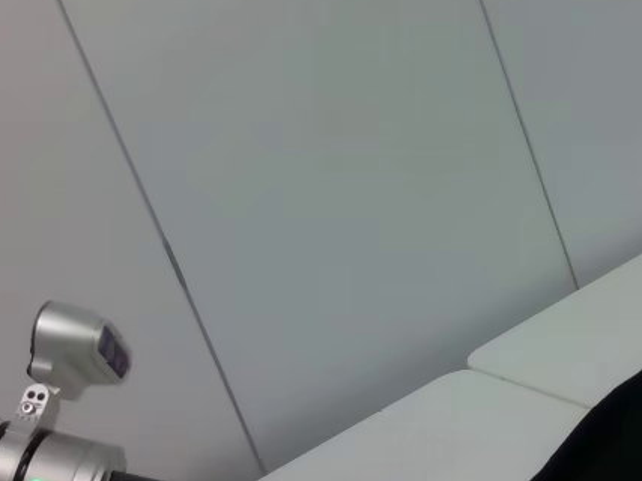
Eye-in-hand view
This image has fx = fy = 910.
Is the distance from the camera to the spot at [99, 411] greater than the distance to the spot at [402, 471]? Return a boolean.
True
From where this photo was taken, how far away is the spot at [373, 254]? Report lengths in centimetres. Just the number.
91.1
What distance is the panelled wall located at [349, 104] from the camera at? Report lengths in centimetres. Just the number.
88.1
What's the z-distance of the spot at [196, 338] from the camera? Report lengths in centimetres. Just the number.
86.9
